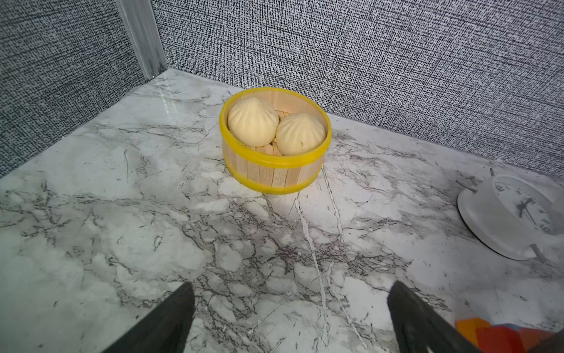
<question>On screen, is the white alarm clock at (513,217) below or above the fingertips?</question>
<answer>above</answer>
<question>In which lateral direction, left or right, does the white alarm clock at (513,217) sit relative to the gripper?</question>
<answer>right</answer>
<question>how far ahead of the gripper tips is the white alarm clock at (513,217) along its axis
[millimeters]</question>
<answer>roughly 144 mm</answer>
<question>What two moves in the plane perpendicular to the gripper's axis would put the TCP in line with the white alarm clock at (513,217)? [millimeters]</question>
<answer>right 292 mm, then down 66 mm</answer>
